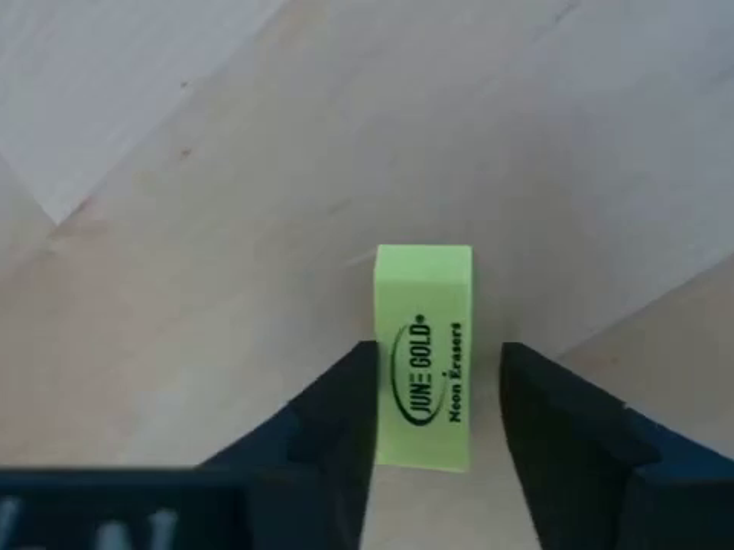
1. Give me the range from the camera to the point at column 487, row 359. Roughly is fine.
0.11 m
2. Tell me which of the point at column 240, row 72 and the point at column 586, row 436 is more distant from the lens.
The point at column 240, row 72
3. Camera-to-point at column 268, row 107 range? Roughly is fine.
0.11 m
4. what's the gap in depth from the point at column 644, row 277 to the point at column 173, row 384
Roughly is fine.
0.03 m
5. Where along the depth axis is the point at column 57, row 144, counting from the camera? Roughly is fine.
0.13 m
